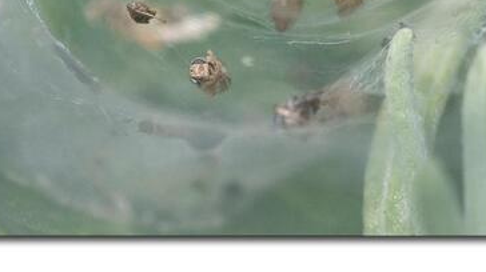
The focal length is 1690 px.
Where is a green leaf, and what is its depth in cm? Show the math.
Location: (394, 148)
Edge pixels: (389, 234), (405, 28)
Size in pixels = sqrt((405 - 389)^2 + (234 - 28)^2) = 207 px
Physical size: about 1.0 cm
Distance = focal length * physical size / size in pixels = 1690 * 1.0 / 207 = 8.2 cm
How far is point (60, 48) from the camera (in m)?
0.09
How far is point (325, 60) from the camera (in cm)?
8.9
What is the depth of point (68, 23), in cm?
9.0
